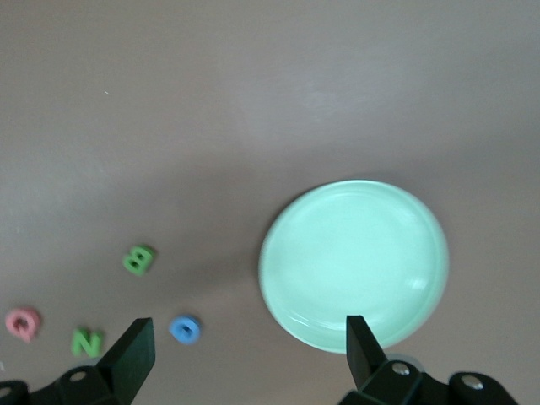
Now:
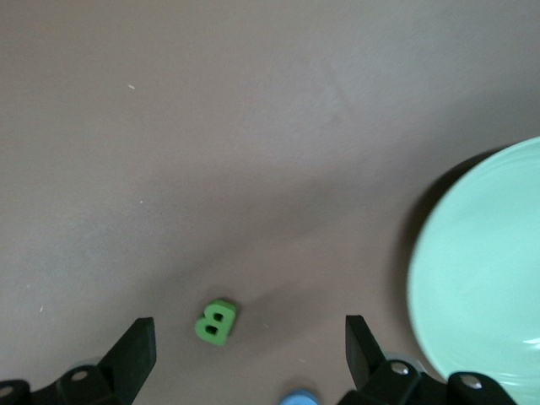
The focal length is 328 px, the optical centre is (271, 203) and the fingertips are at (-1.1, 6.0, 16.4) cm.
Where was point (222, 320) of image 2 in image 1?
[143, 260]
